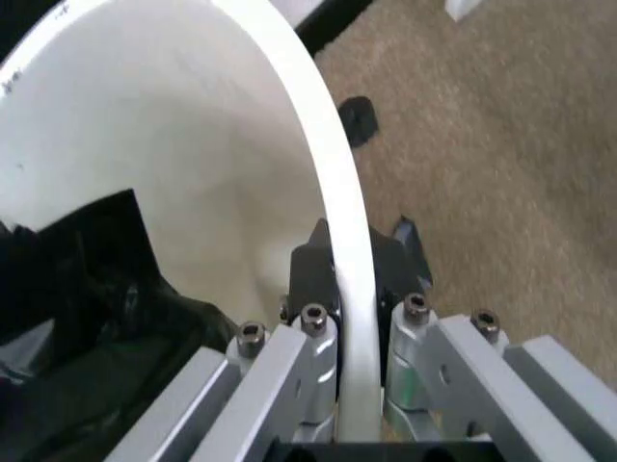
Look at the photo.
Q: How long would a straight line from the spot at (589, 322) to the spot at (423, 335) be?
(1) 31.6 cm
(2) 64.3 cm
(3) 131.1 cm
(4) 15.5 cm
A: (1)
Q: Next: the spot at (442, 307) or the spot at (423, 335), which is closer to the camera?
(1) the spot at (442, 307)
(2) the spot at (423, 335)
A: (2)
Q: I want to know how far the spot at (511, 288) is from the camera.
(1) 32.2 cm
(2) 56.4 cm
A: (1)
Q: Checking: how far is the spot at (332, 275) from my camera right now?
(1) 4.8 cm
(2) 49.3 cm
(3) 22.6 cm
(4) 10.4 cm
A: (4)
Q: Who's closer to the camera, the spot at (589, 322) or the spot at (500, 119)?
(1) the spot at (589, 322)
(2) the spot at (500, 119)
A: (1)
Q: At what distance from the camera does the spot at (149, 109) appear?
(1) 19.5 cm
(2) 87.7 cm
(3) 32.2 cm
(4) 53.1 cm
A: (1)
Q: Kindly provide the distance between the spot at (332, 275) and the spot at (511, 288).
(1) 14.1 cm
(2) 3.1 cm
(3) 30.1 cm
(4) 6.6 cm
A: (3)
